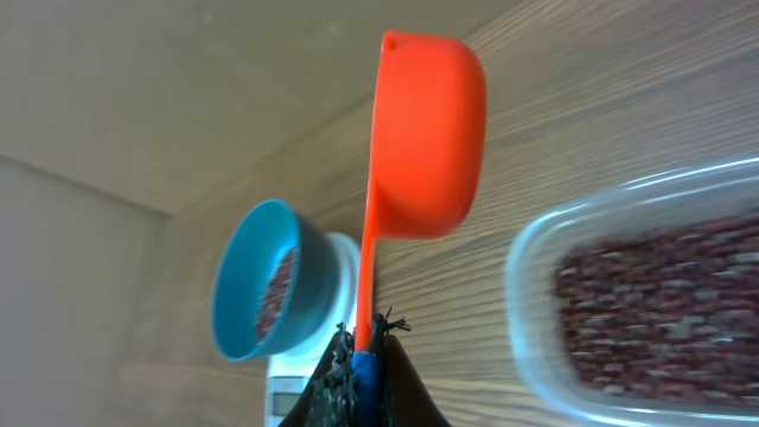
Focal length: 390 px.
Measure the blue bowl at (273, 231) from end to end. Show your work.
True size: about 15.8 cm
Edges: (243, 359), (303, 218)
Size in the image = sqrt((303 - 243)^2 + (359 - 218)^2) = 153 px
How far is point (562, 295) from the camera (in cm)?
24.3
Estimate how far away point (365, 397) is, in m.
0.066
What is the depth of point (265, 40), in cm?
47.4
